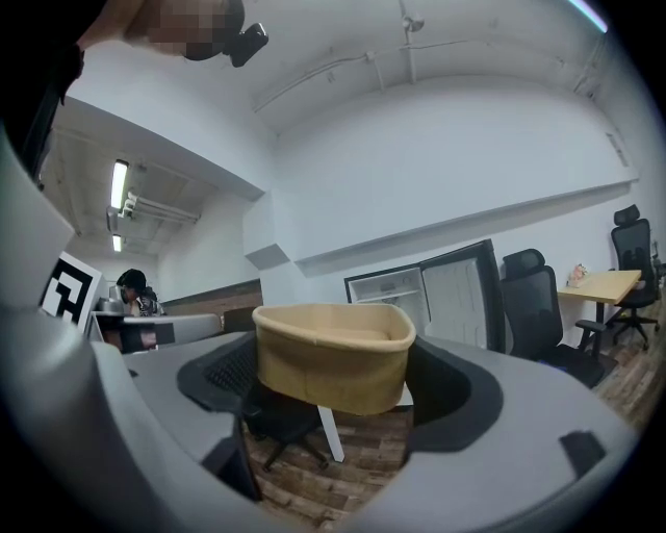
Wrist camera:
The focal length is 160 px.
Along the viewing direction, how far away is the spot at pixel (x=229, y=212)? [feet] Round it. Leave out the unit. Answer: 6
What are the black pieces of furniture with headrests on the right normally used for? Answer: Sitting at a desk
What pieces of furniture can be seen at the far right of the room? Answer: Black office chairs and a light wooden-topped table
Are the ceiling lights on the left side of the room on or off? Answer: The ceiling lights on the left are on.
